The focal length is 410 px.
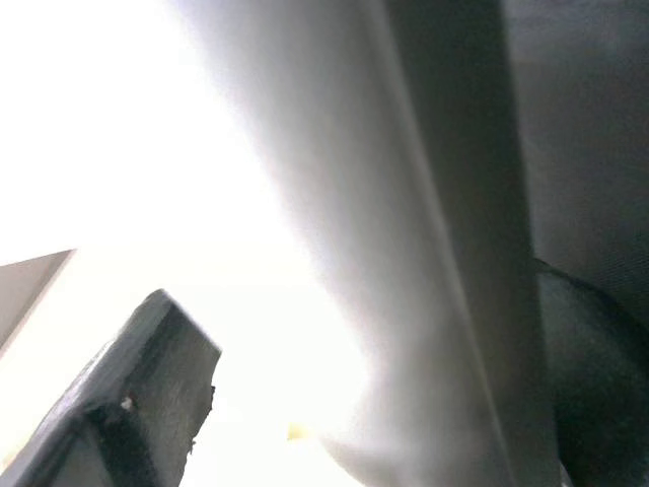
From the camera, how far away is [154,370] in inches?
2.59

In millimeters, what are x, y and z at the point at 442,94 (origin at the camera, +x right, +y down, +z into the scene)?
(11, -13, 37)

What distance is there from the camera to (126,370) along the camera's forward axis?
0.206 ft

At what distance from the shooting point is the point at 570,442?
65 millimetres

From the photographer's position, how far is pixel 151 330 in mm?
62

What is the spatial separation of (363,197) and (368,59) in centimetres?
2.2

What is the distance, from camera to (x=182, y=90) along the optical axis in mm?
37

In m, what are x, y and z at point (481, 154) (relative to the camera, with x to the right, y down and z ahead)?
(0.017, -0.009, 0.044)

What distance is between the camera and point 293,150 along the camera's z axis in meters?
0.041

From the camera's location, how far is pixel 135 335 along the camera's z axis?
6.6cm

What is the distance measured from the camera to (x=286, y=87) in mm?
36

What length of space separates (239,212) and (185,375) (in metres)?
0.040

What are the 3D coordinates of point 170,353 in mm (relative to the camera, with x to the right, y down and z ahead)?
(-24, 18, 65)

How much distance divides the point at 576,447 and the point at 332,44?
7.0 cm

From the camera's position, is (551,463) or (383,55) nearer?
(383,55)

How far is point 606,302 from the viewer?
65 millimetres

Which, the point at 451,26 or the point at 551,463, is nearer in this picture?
the point at 451,26

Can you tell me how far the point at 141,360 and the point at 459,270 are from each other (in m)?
0.050
